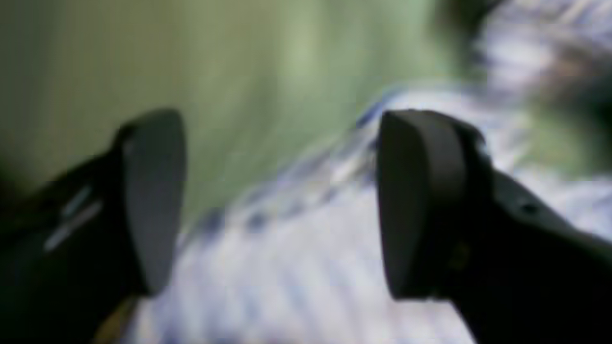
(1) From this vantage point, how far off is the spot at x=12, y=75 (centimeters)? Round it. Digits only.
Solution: 21
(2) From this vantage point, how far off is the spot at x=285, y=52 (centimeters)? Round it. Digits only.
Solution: 26
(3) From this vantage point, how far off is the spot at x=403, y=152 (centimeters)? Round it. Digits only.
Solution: 10
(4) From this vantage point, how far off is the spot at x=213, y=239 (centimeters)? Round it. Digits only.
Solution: 22
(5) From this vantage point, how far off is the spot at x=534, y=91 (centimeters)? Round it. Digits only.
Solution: 32
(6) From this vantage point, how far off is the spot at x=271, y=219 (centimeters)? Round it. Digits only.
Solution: 23
